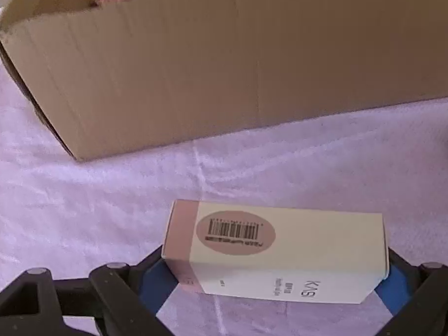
- the cream carton @ <275, 257> length: 8 cm.
- true distance the part-filled cardboard box @ <260, 65> to the cream carton @ <275, 257>: 9 cm.
- the cream carton @ <275, 257>/the part-filled cardboard box @ <260, 65> farther from lens: The part-filled cardboard box.
